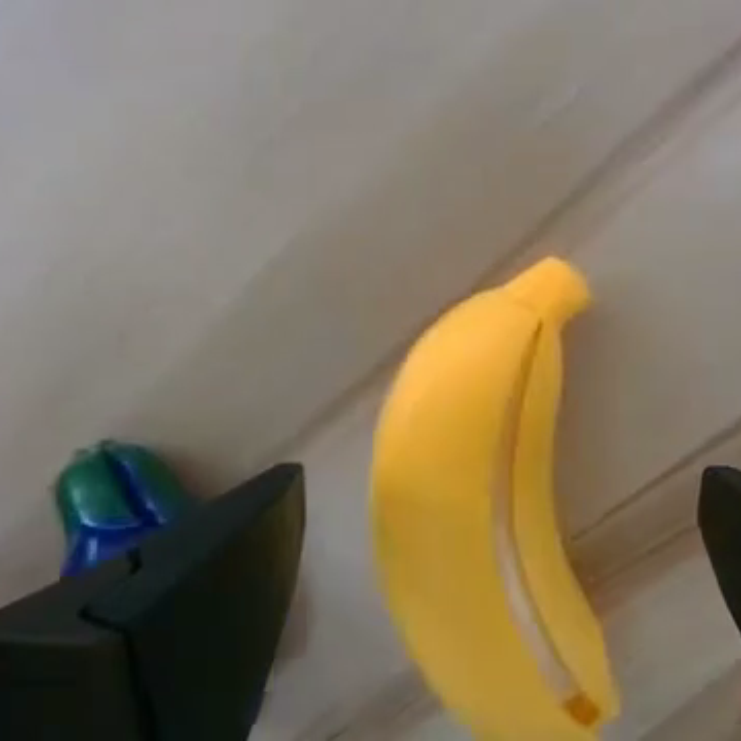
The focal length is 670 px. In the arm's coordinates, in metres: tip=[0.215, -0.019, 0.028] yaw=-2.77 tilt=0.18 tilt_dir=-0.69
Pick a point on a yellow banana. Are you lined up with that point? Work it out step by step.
Yellow banana: pixel (486, 538)
Going straight down, the gripper lands at: (505, 493)
Error right in the image: about -0.003 m
Error up in the image: about -0.006 m
Image right, in the arm's axes = (cos(yaw), sin(yaw)) = (cos(-2.77), sin(-2.77)) = (-0.932, -0.363)
Image up, in the arm's axes = (-sin(yaw), cos(yaw)) = (0.363, -0.932)
Move = error right * image right + error up * image up = -0.003 * (-0.932, -0.363) + (-0.006) * (0.363, -0.932) = (0.001, 0.007) m
New position = tip + move = (0.215, -0.019) + (0.001, 0.007) = (0.216, -0.012) m
Distance to move = sqrt(0.001^2 + 0.007^2) = 0.007 m
Lined up (within 0.02 m)? 0.007 < 0.02, so yes
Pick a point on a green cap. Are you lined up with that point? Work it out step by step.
Green cap: pixel (112, 501)
Going straight down, the gripper lands at: (505, 493)
Error right in the image: about -0.079 m
Error up in the image: about -0.009 m
Image right, in the arm's axes = (cos(yaw), sin(yaw)) = (cos(-2.77), sin(-2.77)) = (-0.932, -0.363)
Image up, in the arm's axes = (-sin(yaw), cos(yaw)) = (0.363, -0.932)
Move = error right * image right + error up * image up = -0.079 * (-0.932, -0.363) + (-0.009) * (0.363, -0.932) = (0.070, 0.037) m
New position = tip + move = (0.215, -0.019) + (0.070, 0.037) = (0.285, 0.018) m
Distance to move = sqrt(0.070^2 + 0.037^2) = 0.079 m
Lined up (within 0.02 m)? 0.079 >= 0.02, so no
